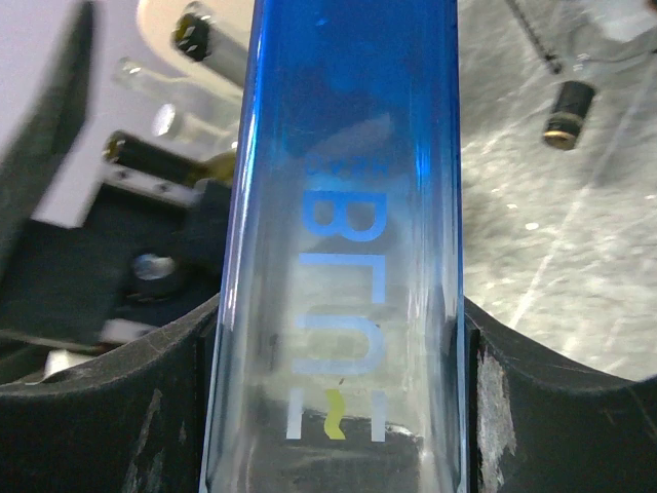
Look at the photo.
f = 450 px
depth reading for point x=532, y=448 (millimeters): 76
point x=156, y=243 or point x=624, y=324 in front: point x=156, y=243
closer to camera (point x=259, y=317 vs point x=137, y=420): point x=137, y=420
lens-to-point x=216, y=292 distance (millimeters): 228
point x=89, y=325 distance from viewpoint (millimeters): 190
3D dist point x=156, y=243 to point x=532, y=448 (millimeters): 191
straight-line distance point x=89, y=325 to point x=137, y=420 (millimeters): 122
